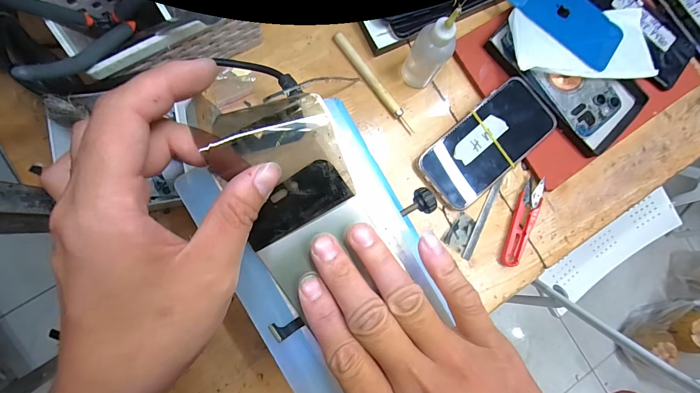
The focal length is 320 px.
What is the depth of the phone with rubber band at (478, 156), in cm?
33.9
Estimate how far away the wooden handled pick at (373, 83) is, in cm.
33.5
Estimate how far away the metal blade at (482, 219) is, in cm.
34.3
